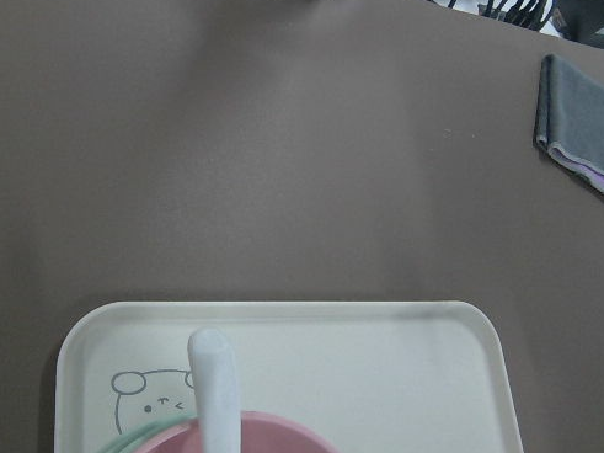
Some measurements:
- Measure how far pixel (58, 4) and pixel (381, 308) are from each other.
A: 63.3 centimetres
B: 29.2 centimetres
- B
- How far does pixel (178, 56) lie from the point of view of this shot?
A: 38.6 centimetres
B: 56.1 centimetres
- A
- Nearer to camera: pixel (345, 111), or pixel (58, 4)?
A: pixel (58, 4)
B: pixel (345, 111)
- A
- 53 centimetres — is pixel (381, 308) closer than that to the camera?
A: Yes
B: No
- A
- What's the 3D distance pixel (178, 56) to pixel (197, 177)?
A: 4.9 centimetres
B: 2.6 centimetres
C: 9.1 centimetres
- C
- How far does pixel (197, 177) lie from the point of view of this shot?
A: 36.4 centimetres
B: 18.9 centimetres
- A
